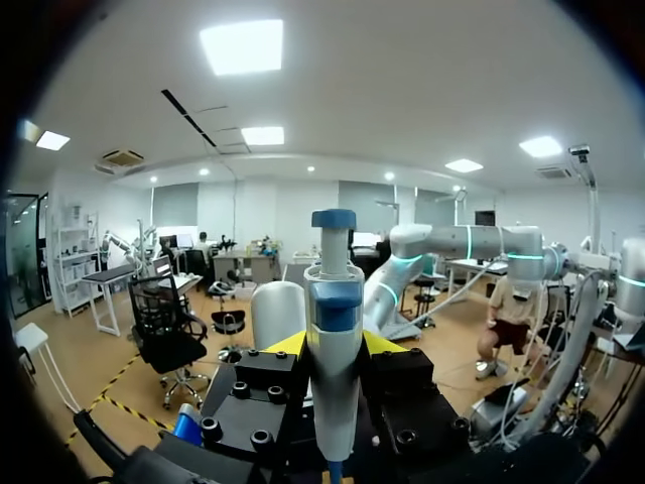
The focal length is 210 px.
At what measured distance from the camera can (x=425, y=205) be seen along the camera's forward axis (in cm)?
582.2

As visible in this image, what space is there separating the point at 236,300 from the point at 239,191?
2.88m

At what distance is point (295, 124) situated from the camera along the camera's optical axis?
2.44m

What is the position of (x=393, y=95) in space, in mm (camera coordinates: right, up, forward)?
(617, 1567, 1656)

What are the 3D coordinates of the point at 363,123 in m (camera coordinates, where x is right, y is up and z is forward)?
(0.408, 1.667, 2.403)

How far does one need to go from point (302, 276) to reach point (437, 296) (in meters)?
2.91

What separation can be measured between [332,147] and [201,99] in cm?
232.8

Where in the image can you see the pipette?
(334, 303)

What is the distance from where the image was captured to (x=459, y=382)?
54.86 inches

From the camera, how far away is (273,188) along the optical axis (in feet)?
16.34

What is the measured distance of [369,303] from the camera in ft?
1.60

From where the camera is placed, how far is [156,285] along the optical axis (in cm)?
120.3

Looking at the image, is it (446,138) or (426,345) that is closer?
(426,345)

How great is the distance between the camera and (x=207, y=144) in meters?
2.65

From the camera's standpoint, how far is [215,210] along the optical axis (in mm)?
4774

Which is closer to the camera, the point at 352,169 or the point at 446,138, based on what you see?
the point at 446,138

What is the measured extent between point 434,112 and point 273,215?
4170 mm

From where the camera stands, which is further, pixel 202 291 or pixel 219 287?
pixel 202 291
